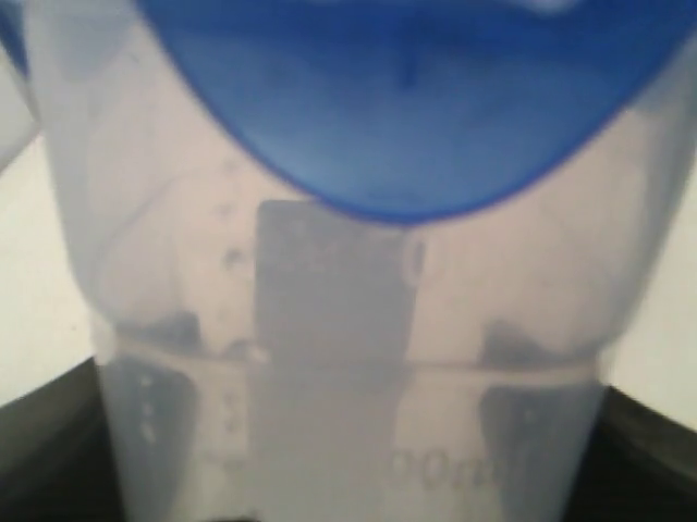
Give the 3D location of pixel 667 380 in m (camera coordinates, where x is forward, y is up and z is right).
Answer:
(0.320, -0.085, 0.189)

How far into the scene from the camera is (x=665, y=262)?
15.19 inches

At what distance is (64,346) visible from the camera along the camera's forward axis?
1.240ft

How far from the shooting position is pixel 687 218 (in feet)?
1.366

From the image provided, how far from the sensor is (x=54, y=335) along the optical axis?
15.17 inches

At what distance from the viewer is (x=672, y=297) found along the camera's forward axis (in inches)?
14.29

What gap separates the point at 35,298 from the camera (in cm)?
41.4

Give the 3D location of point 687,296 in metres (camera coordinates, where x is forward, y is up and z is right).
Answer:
(0.362, -0.040, 0.228)

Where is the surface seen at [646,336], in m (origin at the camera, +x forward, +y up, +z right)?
(0.343, -0.063, 0.190)

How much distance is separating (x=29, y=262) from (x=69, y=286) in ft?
0.174

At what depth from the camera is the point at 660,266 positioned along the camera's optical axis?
1.258ft

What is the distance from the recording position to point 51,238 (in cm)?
46.3

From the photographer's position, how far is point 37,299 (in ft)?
1.353
